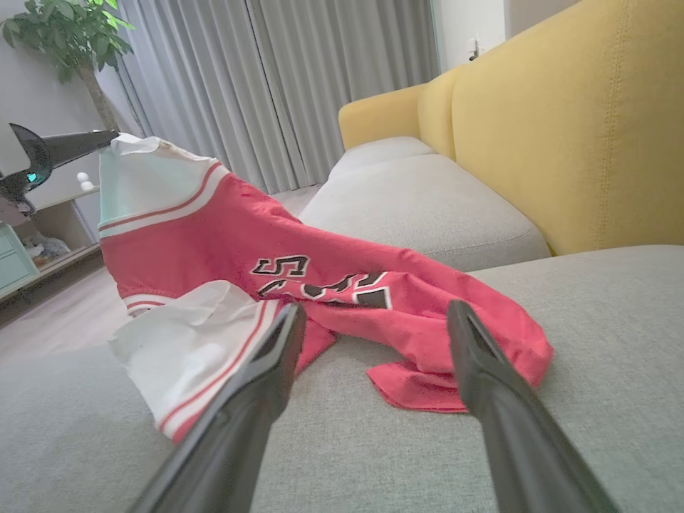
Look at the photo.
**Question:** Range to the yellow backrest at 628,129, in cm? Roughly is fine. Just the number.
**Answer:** 44

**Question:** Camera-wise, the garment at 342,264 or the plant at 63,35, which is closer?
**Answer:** garment

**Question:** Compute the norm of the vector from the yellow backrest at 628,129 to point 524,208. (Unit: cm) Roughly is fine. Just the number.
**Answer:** 29

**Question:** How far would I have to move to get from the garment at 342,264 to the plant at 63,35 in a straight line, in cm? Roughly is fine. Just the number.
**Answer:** 335

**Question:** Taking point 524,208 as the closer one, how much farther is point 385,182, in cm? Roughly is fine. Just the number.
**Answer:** 36

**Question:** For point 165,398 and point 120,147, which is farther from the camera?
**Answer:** point 120,147

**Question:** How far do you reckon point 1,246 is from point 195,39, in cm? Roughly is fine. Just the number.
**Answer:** 239

